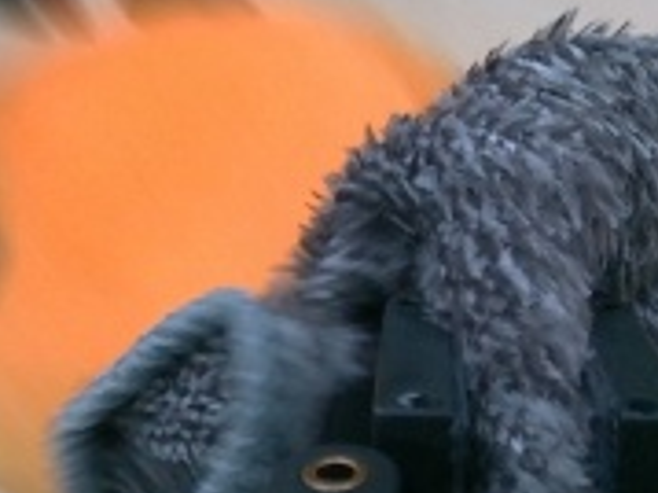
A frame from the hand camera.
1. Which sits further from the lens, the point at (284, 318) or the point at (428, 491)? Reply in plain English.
I think the point at (284, 318).
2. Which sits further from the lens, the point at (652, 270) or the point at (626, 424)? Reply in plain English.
I think the point at (652, 270).
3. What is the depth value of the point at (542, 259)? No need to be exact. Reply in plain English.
That's 82 mm.
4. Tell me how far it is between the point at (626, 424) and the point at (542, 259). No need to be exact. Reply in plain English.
~20 mm
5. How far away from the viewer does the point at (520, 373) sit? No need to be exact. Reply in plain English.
About 77 mm from the camera.
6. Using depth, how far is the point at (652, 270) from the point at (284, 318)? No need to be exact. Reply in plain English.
Roughly 44 mm in a straight line.
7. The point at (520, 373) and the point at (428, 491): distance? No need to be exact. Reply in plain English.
Just about 15 mm.
